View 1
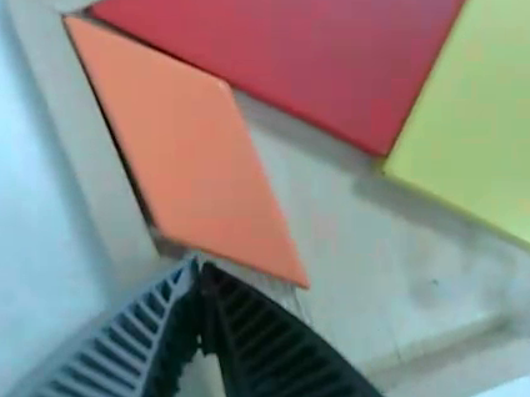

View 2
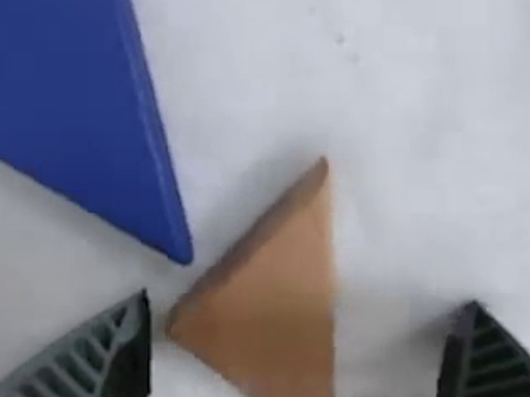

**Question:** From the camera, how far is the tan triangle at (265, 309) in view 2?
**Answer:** About 107 mm.

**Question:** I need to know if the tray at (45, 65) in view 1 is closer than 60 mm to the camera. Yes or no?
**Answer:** No.

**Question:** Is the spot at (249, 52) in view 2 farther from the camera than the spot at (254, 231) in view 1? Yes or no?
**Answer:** No.

